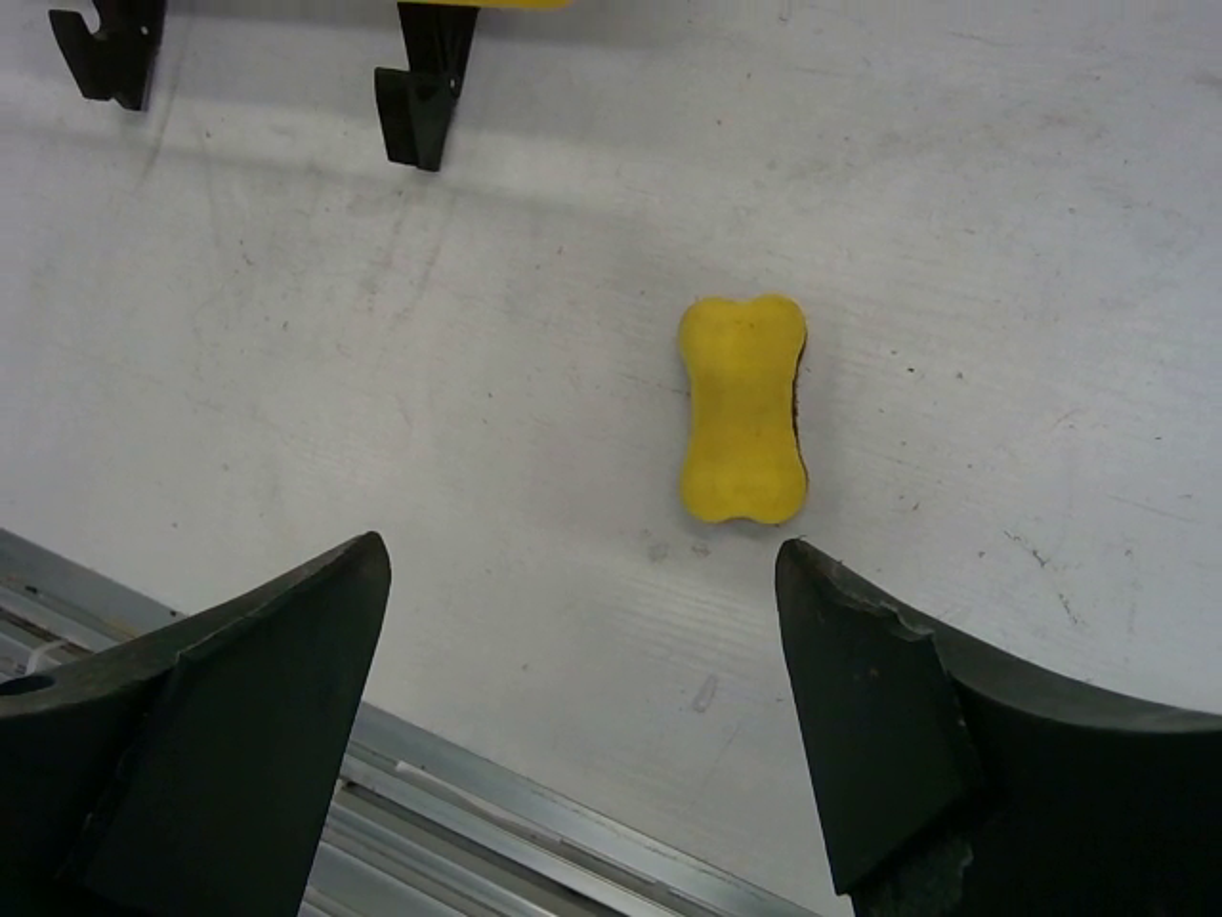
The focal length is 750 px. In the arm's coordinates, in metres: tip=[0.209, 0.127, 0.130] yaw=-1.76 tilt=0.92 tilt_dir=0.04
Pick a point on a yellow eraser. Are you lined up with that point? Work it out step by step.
Yellow eraser: at (745, 472)
Where the gripper would land if it went straight down: (689, 517)
Error right in the image ≈ 0.022 m
Error up in the image ≈ 0.015 m
Image right, in the arm's axes = (cos(yaw), sin(yaw)) = (cos(-1.76), sin(-1.76)) = (-0.188, -0.982)
Image up, in the arm's axes = (-sin(yaw), cos(yaw)) = (0.982, -0.188)
Move = error right × image right + error up × image up = 0.022 × (-0.188, -0.982) + 0.015 × (0.982, -0.188) = (0.011, -0.024) m
Goal = tip + move = (0.209, 0.127) + (0.011, -0.024) = (0.220, 0.103) m
Length of the move = √(0.011² + (-0.024)²) = 0.026 m
Lined up (within 0.02 m)? 0.026 ≥ 0.02, so no
